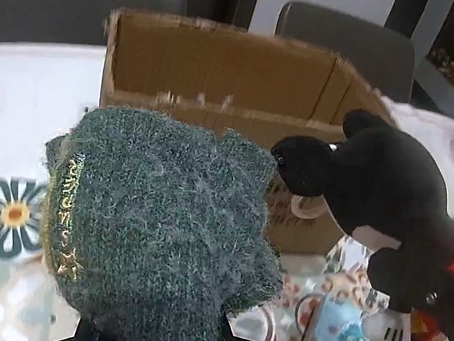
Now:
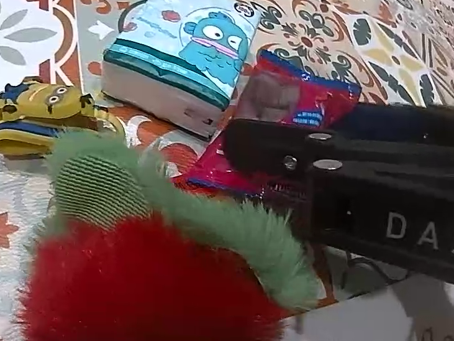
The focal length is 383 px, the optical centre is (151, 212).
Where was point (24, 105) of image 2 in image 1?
out of view
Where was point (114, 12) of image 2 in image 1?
[292, 307]
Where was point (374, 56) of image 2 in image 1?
hidden
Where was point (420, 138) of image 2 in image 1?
moved
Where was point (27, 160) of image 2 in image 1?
out of view
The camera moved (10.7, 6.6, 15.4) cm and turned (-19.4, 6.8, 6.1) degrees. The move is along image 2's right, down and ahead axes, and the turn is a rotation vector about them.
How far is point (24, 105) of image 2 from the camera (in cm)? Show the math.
Match in image 1: out of view, so can't triangulate
Depth by eye ~ 12.1 cm
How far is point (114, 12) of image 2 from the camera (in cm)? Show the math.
Match in image 1: (292, 307)
Lens distortion: too large to triangulate
Depth by eye ~ 18.2 cm
